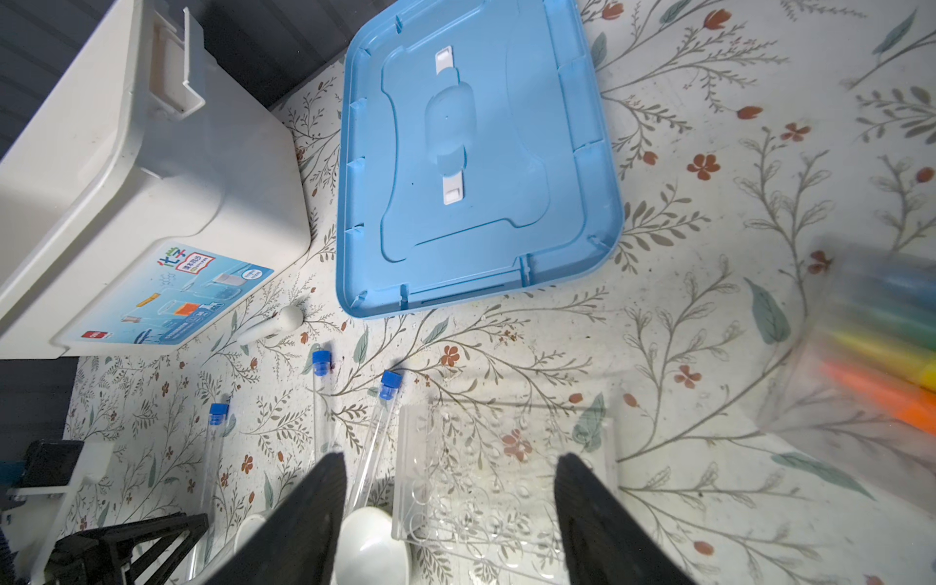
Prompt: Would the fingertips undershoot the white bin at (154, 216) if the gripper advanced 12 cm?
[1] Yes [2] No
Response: 1

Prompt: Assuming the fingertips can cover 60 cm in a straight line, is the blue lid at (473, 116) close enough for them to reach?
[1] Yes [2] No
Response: 1

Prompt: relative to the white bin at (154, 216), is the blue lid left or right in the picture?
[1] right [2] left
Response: 1

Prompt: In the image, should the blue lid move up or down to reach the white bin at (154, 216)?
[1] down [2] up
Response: 1

